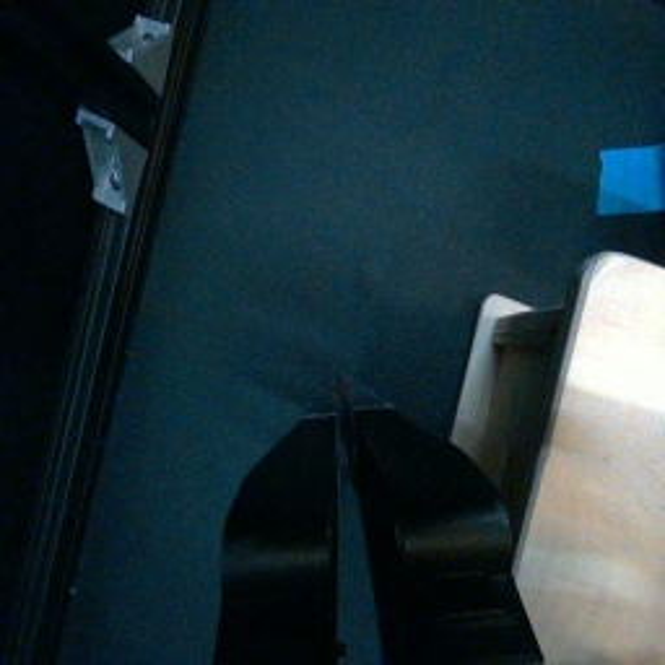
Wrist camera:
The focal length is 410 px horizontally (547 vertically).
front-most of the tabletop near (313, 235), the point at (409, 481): the point at (409, 481)
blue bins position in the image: not in this picture
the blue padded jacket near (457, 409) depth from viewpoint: no blue padded jacket in view
